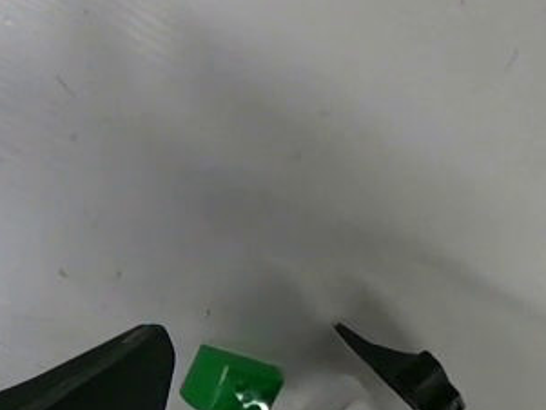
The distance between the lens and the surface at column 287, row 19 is 14 inches.
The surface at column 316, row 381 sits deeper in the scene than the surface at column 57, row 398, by 12 inches.
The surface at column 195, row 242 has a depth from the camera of 15 inches.
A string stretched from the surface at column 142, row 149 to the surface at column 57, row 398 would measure 11 inches.
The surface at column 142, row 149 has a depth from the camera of 14 inches.
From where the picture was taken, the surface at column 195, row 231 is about 15 inches away.
